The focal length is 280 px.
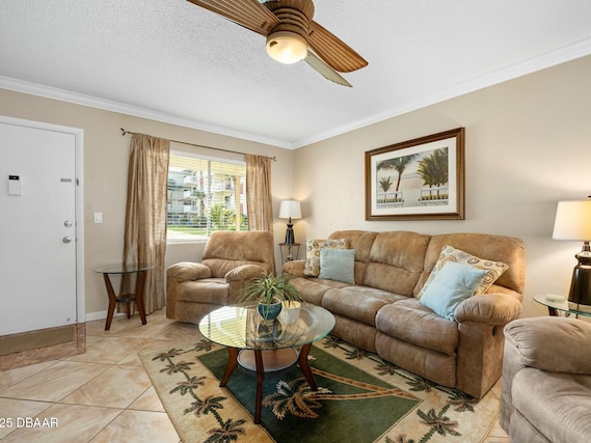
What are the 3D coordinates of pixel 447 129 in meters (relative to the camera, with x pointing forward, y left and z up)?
(2.95, -1.64, 1.00)

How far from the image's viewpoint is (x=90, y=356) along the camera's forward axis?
2.50 meters

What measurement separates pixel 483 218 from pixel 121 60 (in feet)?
12.0

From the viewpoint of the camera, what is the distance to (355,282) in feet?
10.6

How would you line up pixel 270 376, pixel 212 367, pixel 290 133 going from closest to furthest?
pixel 270 376 < pixel 212 367 < pixel 290 133

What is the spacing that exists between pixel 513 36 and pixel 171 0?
2.44 metres

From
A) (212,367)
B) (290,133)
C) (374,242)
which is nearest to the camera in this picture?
(212,367)

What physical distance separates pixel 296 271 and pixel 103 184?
255 cm

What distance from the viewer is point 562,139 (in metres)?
2.22

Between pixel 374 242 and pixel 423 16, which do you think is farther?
pixel 374 242

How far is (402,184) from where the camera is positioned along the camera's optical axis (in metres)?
3.36

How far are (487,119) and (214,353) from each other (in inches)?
132

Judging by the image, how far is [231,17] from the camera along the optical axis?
1.36m

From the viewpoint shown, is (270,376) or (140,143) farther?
(140,143)

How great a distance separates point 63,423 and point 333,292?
2.09 m

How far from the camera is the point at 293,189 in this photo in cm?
510

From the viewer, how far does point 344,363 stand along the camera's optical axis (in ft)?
7.49

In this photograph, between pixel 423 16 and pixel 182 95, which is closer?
pixel 423 16

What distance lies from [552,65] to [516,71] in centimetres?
24

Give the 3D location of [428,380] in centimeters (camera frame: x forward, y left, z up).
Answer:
(202, -98, -117)

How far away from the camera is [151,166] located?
12.1 ft

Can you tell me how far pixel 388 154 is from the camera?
350 centimetres

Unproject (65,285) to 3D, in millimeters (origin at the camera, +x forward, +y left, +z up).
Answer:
(3247, 2558, -721)
